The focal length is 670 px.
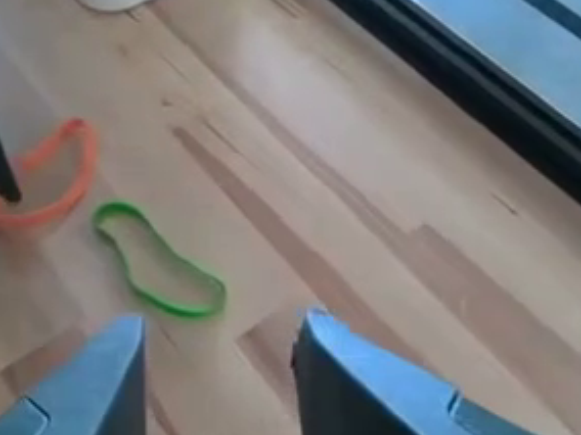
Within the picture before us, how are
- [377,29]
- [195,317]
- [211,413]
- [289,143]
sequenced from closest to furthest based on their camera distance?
[211,413]
[195,317]
[289,143]
[377,29]

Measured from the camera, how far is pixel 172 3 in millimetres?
396

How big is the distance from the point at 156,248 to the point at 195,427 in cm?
8.5

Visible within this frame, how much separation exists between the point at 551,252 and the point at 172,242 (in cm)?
17.8

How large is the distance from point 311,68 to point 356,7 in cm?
5.4

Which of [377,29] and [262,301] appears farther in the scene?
[377,29]

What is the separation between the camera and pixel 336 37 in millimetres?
400

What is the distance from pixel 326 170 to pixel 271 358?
0.106 meters

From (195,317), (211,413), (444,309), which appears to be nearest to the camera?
(211,413)

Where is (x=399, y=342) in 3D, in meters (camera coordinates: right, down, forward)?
(0.045, 0.054, 0.297)

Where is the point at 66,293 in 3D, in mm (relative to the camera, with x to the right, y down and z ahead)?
(-99, 34, 282)

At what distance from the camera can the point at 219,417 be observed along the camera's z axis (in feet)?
0.867

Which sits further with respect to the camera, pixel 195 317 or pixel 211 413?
pixel 195 317

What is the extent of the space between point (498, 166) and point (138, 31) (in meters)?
0.210

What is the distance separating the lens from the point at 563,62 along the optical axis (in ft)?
5.700

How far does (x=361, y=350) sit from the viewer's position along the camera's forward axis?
0.091 metres

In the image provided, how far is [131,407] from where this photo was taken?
0.255 ft

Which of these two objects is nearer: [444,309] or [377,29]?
[444,309]

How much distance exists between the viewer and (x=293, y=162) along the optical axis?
1.126 feet

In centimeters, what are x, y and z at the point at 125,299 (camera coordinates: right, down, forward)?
(-7.3, 3.6, 28.6)

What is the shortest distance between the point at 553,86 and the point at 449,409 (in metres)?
1.738

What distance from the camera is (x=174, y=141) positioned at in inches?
13.31

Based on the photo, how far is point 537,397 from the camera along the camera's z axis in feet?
0.965
